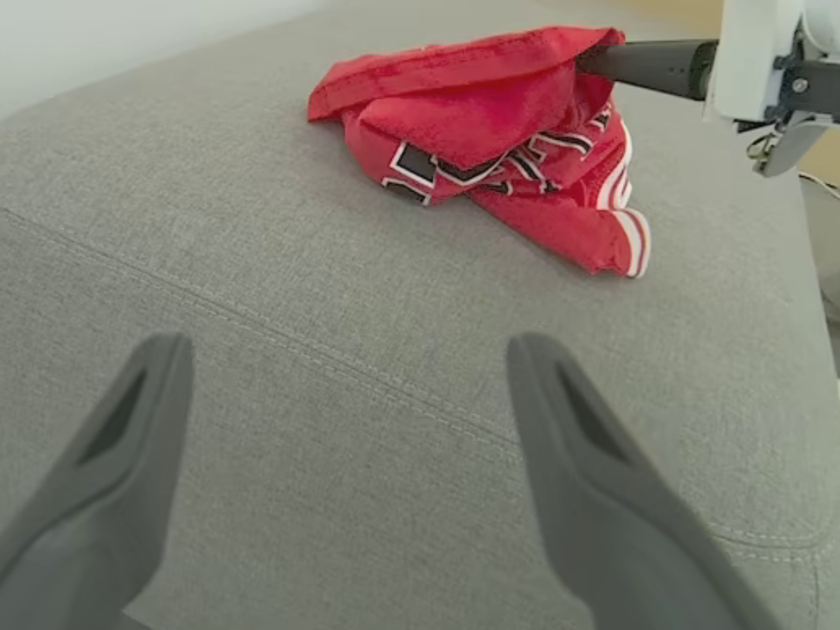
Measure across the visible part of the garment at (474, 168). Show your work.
True size ≈ 14.3 cm
Edge pixels: (378, 182), (631, 146)
Apparent size = √((631 - 378)² + (182 - 146)²) = 256 px
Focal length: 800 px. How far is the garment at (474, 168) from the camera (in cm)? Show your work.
Depth = focal length · true size / apparent size = 800 · 14.3 / 256 = 44.7 cm
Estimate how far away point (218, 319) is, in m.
0.389
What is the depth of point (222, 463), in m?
0.388
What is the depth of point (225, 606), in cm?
41.6
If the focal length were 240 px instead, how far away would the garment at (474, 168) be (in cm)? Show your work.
Depth = focal length · true size / apparent size = 240 · 14.3 / 256 = 13.4 cm
